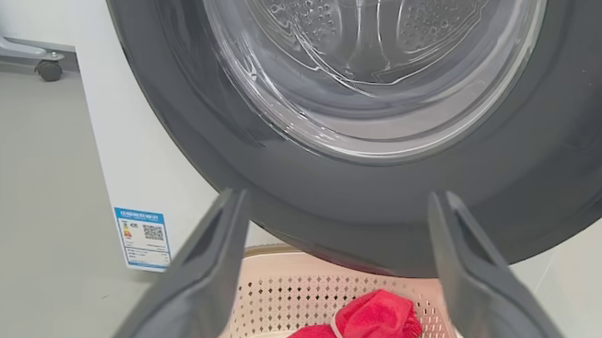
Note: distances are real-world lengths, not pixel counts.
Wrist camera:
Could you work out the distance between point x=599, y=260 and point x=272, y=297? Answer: 24.0 inches
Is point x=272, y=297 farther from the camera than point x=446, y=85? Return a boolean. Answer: true
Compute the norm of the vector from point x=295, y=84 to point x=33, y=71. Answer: 37.2 inches
